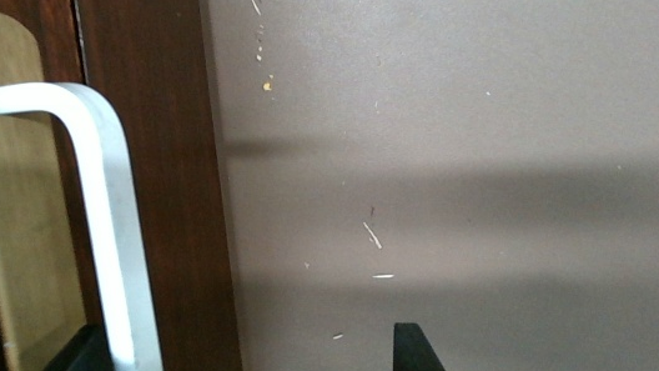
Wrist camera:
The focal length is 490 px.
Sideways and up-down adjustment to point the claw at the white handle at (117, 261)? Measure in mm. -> 33 millimetres to the left, then 37 millimetres up
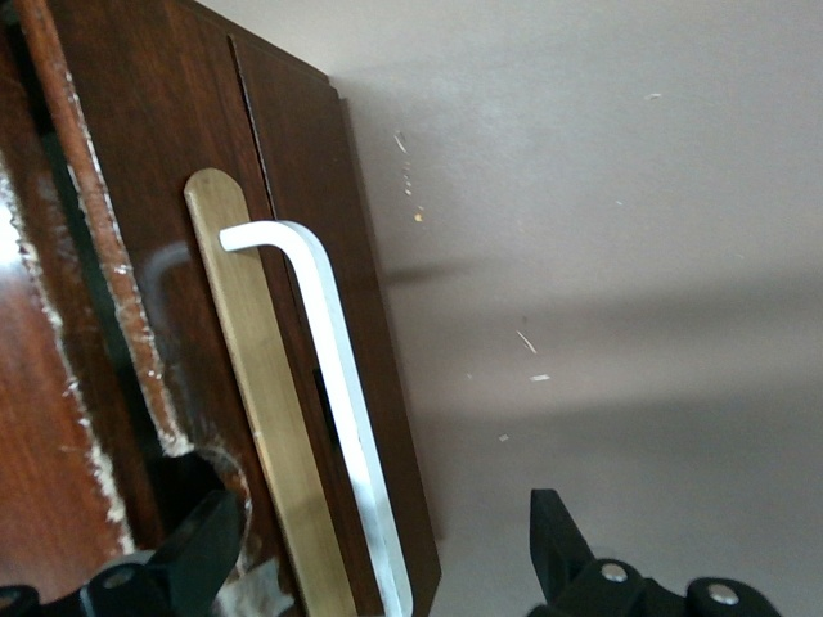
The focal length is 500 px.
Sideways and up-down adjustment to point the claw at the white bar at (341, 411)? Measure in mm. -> 15 millimetres to the left, then 29 millimetres up
